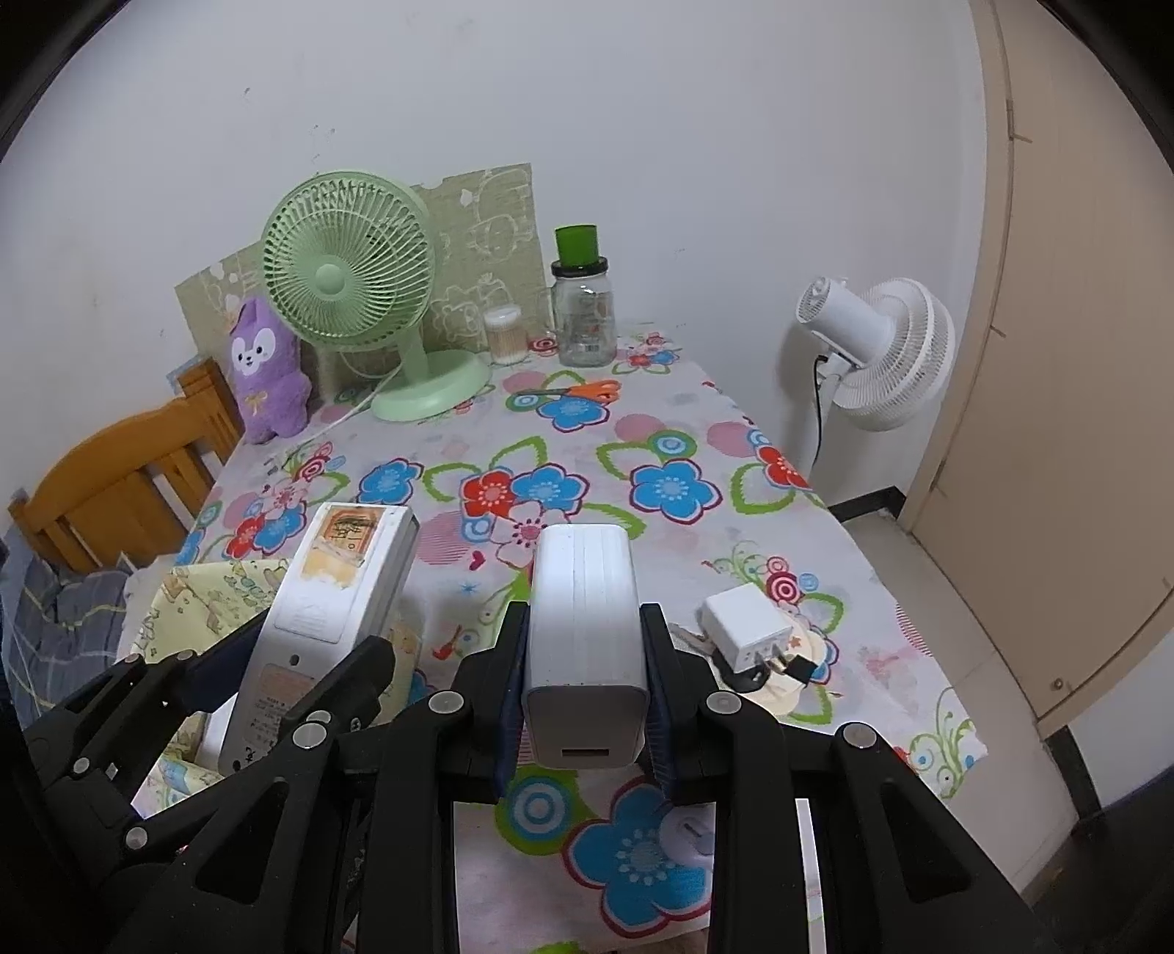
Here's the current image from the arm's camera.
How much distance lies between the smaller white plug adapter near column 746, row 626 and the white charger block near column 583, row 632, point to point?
17.8cm or so.
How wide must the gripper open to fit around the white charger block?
It's about 2.6cm across.
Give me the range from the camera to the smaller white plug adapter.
It's 24.4cm away.
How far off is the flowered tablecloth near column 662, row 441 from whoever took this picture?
Close to 44.8cm.
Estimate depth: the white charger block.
Roughly 10.0cm.
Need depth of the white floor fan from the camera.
The depth is 59.2cm.
